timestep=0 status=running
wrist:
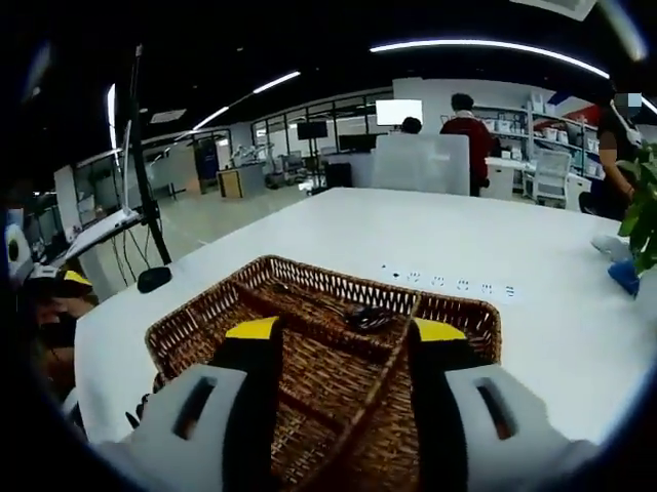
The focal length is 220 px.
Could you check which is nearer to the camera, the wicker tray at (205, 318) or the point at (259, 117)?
wicker tray at (205, 318)

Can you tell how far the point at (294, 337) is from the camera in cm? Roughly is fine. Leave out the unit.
23

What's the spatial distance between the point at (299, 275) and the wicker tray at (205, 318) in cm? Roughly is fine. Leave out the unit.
16

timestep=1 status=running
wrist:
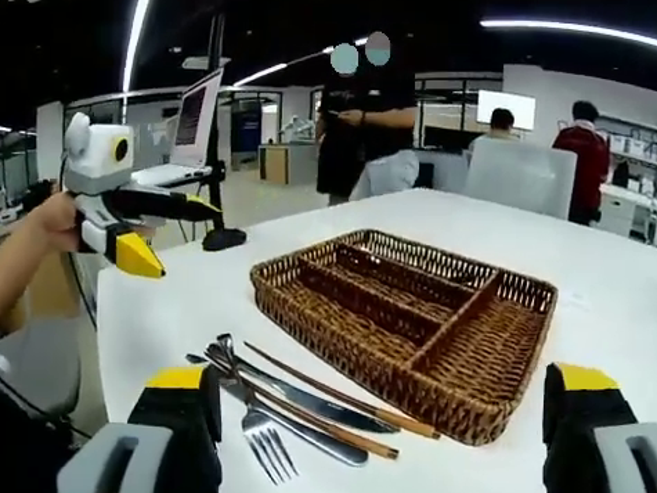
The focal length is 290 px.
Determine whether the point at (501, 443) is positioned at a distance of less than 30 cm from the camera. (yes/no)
yes

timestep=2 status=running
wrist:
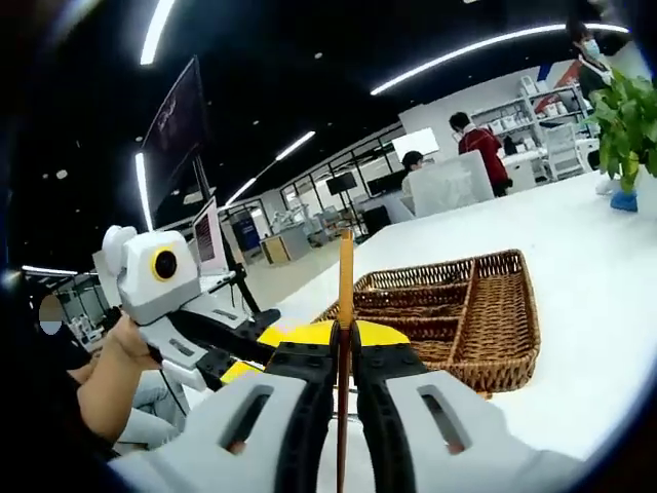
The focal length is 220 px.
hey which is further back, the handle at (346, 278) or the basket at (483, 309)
basket

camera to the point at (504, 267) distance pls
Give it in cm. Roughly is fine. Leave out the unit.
32

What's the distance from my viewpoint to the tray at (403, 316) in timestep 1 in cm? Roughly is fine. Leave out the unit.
32

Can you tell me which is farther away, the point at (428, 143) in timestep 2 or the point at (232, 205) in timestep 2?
point at (232, 205) in timestep 2

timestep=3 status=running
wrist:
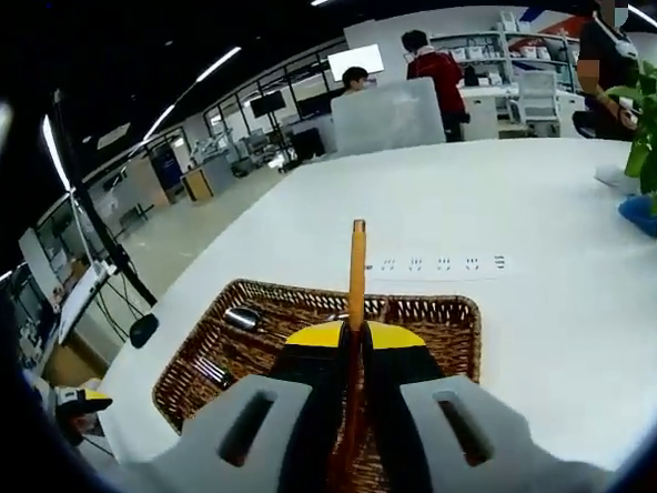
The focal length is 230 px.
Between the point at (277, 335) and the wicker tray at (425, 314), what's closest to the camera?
wicker tray at (425, 314)

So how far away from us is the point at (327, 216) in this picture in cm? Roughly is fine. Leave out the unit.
54

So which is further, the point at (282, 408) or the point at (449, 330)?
point at (449, 330)

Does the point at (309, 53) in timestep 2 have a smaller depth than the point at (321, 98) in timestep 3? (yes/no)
yes

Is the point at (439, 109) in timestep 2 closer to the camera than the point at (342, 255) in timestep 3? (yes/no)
no

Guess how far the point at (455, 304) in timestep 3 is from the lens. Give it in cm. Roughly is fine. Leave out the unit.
21

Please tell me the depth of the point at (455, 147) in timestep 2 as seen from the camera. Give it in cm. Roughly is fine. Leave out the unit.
429

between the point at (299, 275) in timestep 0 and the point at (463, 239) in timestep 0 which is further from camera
point at (463, 239) in timestep 0

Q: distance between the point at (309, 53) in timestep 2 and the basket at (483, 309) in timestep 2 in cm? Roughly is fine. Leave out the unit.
318

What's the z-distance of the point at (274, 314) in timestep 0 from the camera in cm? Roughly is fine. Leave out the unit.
25

